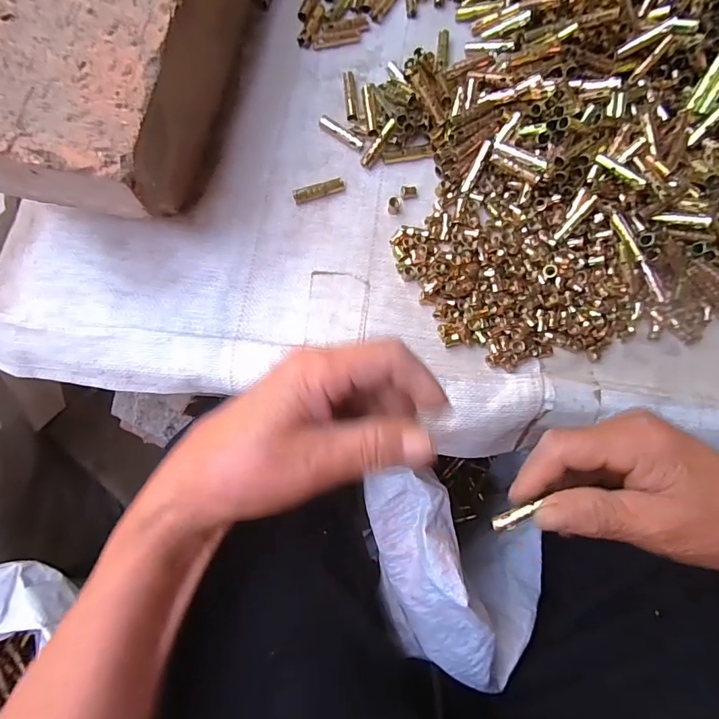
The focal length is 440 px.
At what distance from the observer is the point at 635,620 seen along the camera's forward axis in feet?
1.133

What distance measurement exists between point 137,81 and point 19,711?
1.020 ft

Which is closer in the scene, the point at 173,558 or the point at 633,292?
the point at 173,558

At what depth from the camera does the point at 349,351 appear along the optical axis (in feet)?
0.648

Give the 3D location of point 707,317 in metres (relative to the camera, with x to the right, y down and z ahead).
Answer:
(0.264, -0.032, 0.336)

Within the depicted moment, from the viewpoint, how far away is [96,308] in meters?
0.303

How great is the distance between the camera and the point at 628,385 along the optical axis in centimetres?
31.4

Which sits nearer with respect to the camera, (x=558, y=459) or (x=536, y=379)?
(x=558, y=459)

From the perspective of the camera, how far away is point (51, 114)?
22.3cm

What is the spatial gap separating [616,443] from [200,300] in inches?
10.61

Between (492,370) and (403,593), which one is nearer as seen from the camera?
(492,370)

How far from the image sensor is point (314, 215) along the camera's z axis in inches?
13.25

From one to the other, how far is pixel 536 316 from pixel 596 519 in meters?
0.152

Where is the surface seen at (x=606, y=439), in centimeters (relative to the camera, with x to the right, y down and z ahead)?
(12.4, 4.0, 22.2)

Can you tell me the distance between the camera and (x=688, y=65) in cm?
34.8

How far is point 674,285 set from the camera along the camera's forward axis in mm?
333

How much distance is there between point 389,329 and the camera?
0.321 meters

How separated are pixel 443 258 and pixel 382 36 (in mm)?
212

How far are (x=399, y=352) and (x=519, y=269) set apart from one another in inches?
6.67

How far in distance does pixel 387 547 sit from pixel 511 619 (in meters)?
0.175

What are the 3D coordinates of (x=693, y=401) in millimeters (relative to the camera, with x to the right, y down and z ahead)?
(241, 30, 320)

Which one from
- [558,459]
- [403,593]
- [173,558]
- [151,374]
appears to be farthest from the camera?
[403,593]

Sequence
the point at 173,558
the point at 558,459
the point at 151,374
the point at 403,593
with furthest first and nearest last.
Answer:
the point at 403,593 > the point at 151,374 > the point at 558,459 > the point at 173,558
